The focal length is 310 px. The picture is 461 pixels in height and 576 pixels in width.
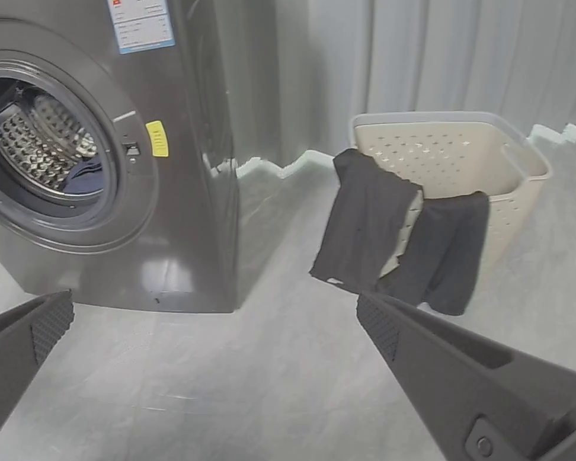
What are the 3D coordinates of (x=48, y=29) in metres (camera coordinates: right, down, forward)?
(-0.278, -0.227, 0.235)

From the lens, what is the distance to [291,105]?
94.3 centimetres

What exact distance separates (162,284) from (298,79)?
723 mm

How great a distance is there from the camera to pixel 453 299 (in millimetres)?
653

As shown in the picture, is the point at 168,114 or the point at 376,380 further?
the point at 376,380

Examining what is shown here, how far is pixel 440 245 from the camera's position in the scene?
0.549 m

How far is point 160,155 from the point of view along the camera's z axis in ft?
1.264

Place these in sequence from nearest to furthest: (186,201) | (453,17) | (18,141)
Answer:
(186,201) < (18,141) < (453,17)

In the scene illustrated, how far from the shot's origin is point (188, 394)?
604 mm

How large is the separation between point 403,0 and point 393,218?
2.277ft

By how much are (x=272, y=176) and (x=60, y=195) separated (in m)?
0.721

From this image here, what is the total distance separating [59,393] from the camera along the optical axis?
0.553m

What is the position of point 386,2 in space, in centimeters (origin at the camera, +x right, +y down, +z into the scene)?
(33.6, -64.4, 75.9)

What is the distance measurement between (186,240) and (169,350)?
0.309 meters

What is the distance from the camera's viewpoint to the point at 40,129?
612 millimetres

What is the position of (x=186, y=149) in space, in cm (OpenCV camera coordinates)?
(-13.4, -10.6, 38.4)

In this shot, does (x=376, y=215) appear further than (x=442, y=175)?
No

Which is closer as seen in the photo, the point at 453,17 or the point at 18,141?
the point at 18,141

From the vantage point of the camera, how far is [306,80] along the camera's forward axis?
3.063 feet

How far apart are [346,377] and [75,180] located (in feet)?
2.287

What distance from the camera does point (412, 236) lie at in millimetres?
556

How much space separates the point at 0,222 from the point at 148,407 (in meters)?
0.496

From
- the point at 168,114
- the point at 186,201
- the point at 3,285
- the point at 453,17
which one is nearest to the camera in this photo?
the point at 168,114
